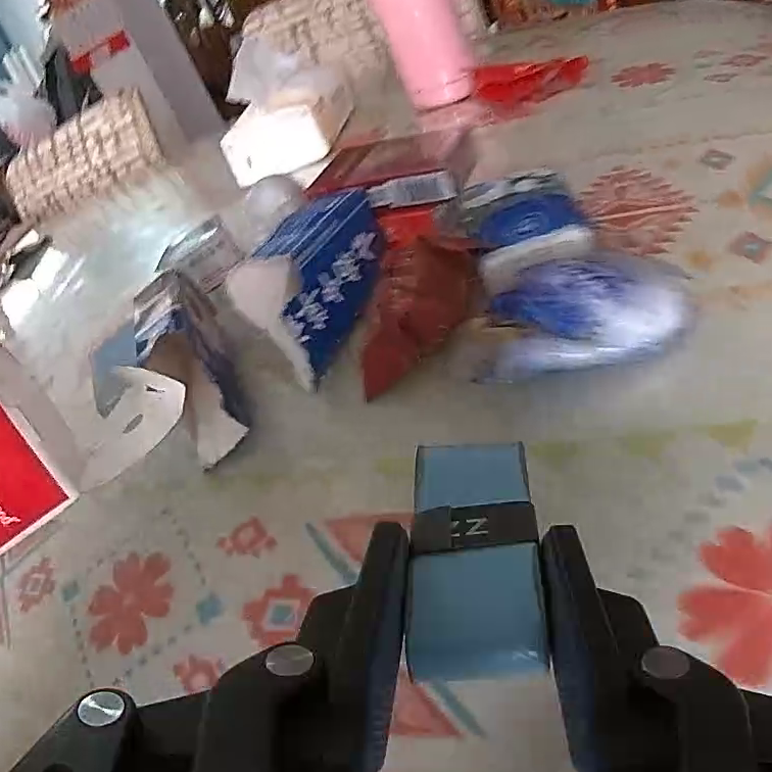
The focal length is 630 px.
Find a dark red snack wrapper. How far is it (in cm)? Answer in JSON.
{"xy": [426, 293], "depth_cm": 24.7}
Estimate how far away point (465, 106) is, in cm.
50.3
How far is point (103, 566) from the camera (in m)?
0.25
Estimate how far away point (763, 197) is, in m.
0.29
